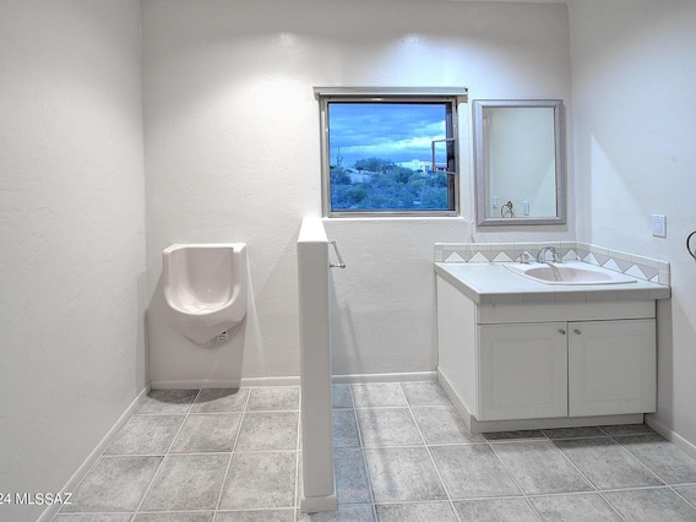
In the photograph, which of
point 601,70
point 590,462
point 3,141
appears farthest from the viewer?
point 601,70

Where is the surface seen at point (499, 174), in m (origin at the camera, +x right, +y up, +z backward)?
(0.99, 0.56, -3.22)

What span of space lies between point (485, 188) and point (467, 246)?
0.40 meters

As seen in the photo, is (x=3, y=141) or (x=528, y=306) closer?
(x=3, y=141)

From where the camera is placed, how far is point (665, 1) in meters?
2.28

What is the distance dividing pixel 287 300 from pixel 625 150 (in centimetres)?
218

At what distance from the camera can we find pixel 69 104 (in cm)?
219

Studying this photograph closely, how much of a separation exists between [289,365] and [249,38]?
2113 mm

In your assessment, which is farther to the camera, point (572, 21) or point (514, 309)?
point (572, 21)

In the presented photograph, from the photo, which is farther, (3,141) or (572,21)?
(572,21)

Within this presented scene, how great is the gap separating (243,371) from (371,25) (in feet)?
7.84

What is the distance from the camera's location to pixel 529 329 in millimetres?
2429

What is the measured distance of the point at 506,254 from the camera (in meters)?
3.26

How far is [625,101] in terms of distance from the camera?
2.64 m

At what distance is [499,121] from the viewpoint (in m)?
3.21

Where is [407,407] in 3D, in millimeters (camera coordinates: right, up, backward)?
(349, -857, -2895)

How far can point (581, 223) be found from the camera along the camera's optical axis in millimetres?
3212

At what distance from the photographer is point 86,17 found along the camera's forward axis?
2.37m

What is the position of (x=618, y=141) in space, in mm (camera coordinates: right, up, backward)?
(1502, 663, -2722)

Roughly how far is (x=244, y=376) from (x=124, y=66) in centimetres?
201

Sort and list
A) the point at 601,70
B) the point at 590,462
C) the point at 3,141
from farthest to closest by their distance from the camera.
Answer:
1. the point at 601,70
2. the point at 590,462
3. the point at 3,141

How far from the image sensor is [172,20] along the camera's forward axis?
122 inches

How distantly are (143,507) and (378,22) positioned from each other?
9.61ft
